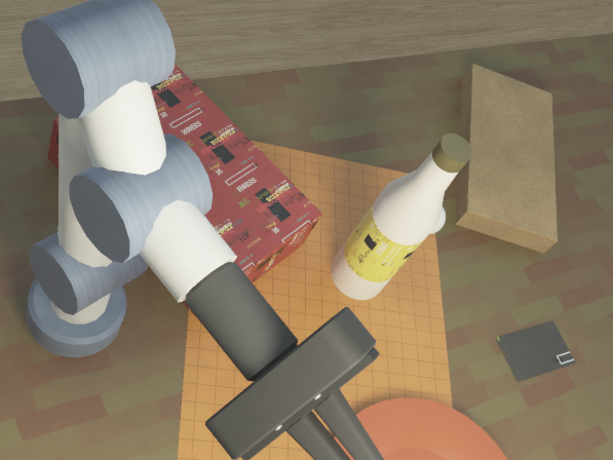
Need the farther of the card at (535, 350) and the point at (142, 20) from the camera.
the card at (535, 350)
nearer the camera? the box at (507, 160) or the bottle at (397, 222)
the bottle
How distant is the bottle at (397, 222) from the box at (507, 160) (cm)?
30.8cm
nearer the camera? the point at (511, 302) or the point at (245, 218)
the point at (245, 218)
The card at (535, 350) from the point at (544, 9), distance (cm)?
207.3cm
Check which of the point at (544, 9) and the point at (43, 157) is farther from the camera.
the point at (544, 9)
